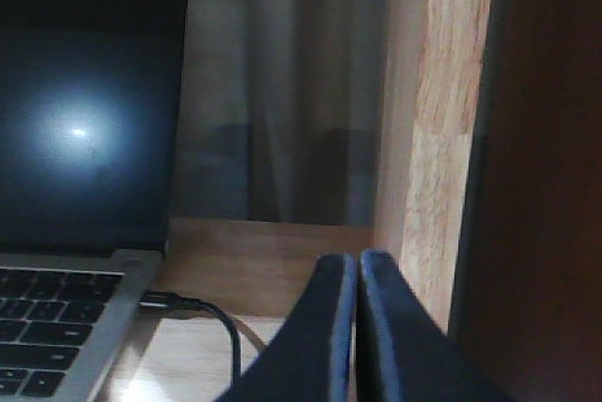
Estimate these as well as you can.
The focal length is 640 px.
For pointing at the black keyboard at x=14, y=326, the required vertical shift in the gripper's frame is down.
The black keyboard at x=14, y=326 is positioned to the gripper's left.
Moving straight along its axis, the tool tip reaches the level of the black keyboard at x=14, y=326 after 0.20 m.
